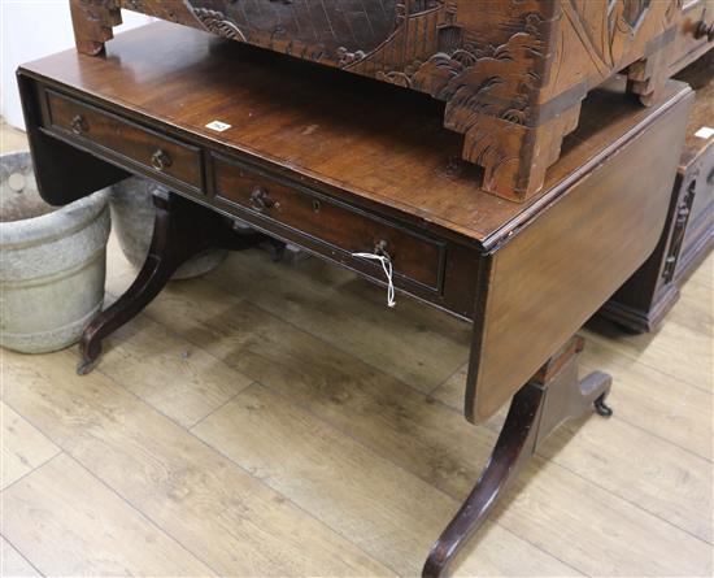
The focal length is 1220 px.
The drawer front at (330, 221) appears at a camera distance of 2.1 meters.
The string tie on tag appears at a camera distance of 2.0 meters.
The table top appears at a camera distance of 2.2 meters.
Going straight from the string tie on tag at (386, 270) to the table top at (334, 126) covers 0.3 meters.
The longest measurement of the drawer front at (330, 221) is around 0.4 meters.
